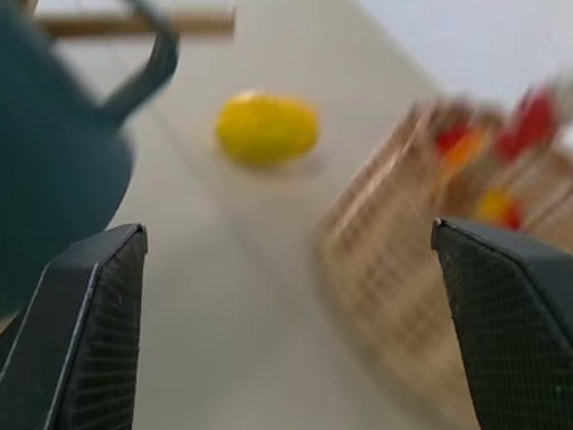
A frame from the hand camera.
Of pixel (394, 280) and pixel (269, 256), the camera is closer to pixel (394, 280).
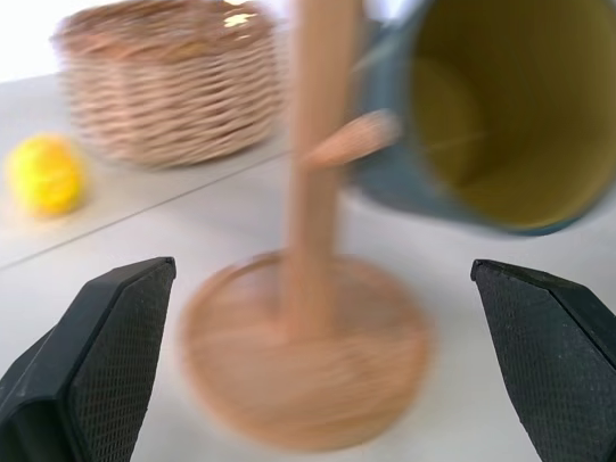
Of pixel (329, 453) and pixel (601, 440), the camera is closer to pixel (601, 440).
